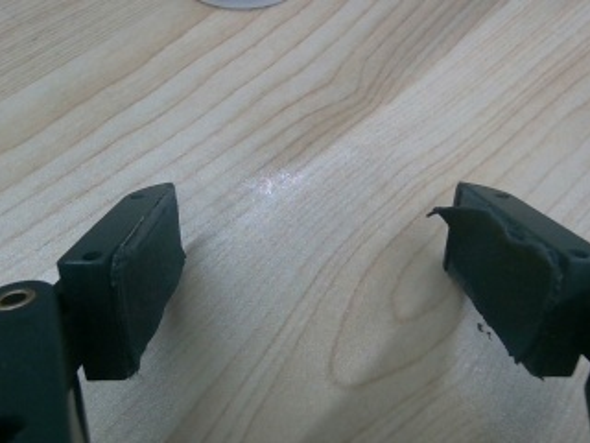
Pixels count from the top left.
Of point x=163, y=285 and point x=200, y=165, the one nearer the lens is point x=163, y=285.
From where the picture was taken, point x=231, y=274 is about 10 centimeters away.
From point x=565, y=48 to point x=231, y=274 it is 14 centimeters.
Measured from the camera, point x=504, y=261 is 8 centimeters away.
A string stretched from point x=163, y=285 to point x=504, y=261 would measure 7 centimeters.
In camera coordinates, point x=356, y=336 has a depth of 10 centimeters.
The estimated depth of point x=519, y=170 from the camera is 12 centimeters.
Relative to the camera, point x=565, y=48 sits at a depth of 14 centimeters.
